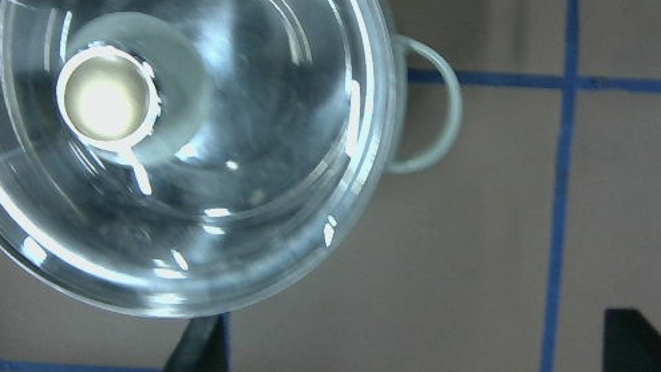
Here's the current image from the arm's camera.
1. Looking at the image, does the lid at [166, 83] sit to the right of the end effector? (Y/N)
N
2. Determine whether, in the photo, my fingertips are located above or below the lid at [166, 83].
below
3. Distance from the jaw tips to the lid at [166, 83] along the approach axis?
approx. 11.6 cm
